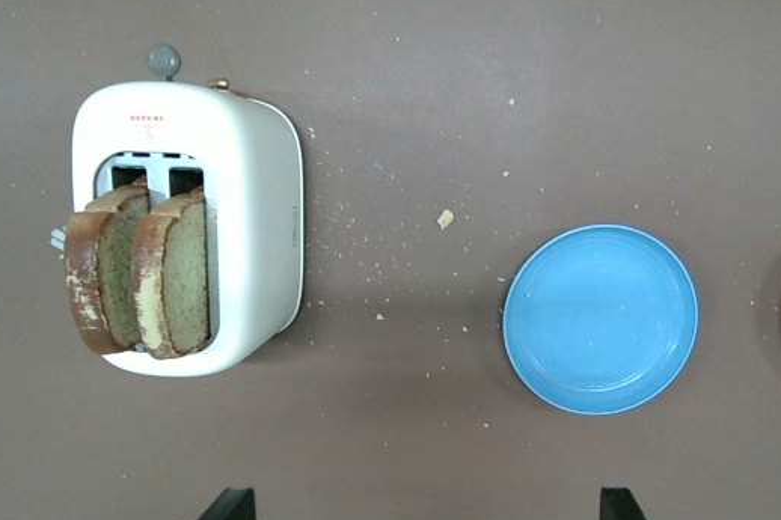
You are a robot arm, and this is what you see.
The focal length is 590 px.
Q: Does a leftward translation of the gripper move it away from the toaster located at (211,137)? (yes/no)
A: No.
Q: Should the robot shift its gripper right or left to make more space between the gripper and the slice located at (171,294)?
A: Right.
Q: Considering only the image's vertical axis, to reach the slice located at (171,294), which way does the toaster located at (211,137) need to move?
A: Down.
